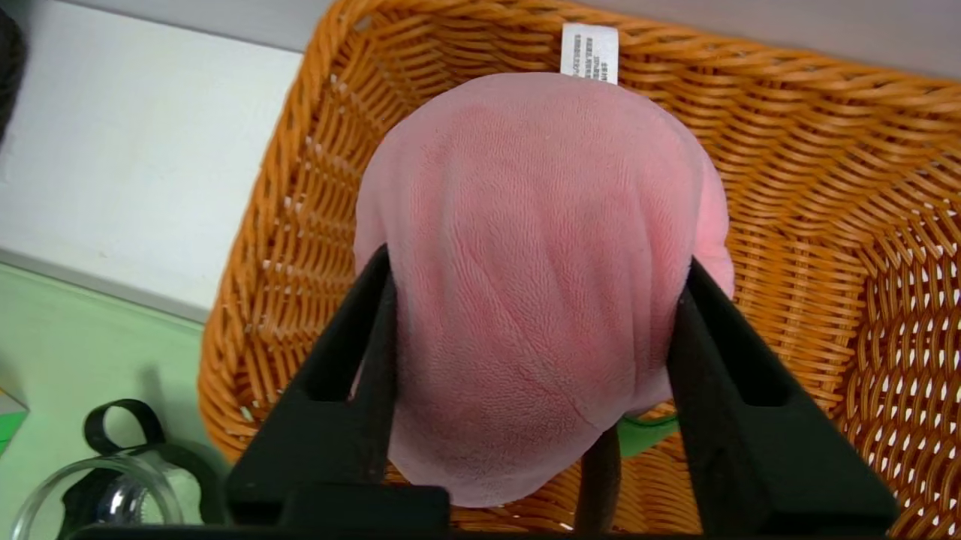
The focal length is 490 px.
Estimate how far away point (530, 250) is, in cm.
9.7
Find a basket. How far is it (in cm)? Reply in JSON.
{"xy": [829, 133], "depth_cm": 18.8}
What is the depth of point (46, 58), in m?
0.315
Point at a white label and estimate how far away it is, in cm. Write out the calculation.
Position in the image: (588, 42)
Edge pixels: (562, 51), (618, 55)
Size in pixels = √((618 − 562)² + (55 − 51)²) = 56 px
Physical size ≈ 2.1 cm
Distance = focal length × physical size / size in pixels = 490 × 2.1 / 56 = 18.4 cm
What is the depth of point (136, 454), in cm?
22.1
